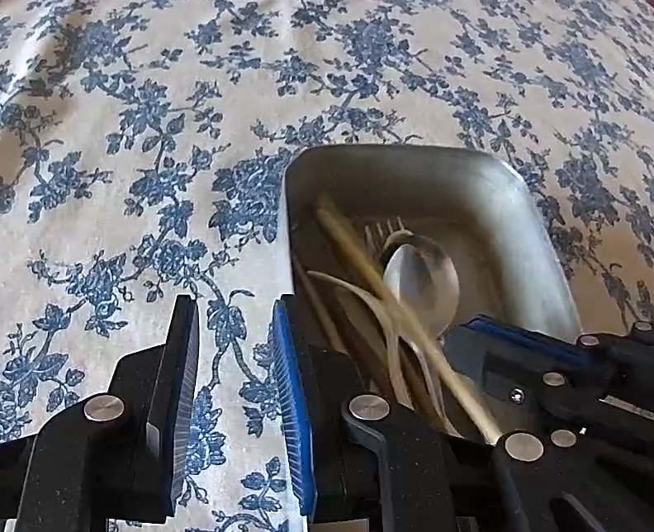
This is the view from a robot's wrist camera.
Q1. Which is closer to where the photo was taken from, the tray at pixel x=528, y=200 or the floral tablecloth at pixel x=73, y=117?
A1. tray

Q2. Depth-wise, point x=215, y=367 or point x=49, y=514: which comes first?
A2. point x=49, y=514

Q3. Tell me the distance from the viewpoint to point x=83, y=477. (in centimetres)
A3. 6.4

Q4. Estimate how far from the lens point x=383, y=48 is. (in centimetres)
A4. 39.1

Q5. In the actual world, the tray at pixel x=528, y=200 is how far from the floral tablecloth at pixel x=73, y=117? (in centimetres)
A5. 27.9

